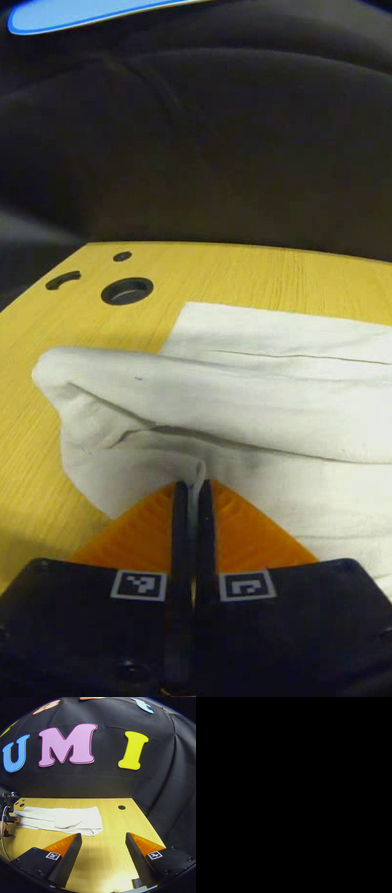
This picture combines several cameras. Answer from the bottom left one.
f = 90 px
[request] Need the closer of the trousers seen at (59,821) and the surface at (155,845) to the camera.
[reply] The surface at (155,845)
[request] Compute the norm of the vector from the trousers seen at (59,821) to the surface at (155,845).
[reply] ~483 millimetres
[request] which one is more distant the surface at (105,816) or the surface at (93,788)
[reply] The surface at (93,788)
[request] Camera-wise, the surface at (45,803) or the surface at (147,758), which is closer?
[reply] The surface at (147,758)
[request] Please determine how far apart the surface at (105,816) and the surface at (45,803) are.
[reply] ~491 millimetres
[request] How much distance separates the camera from the surface at (66,790)?
[reply] ~637 millimetres
